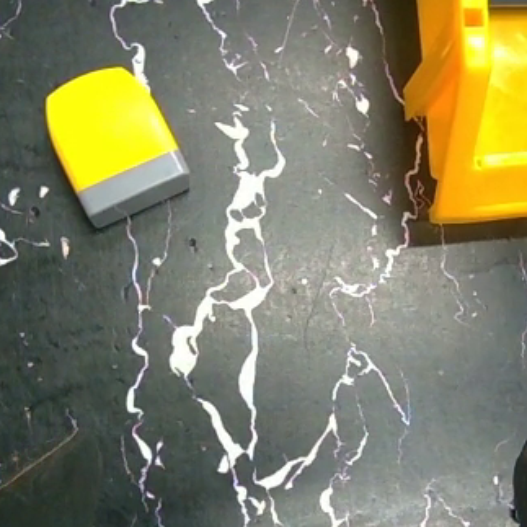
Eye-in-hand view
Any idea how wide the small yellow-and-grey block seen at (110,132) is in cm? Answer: 4.2 centimetres
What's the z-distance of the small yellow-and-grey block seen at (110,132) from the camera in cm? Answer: 26.7 centimetres
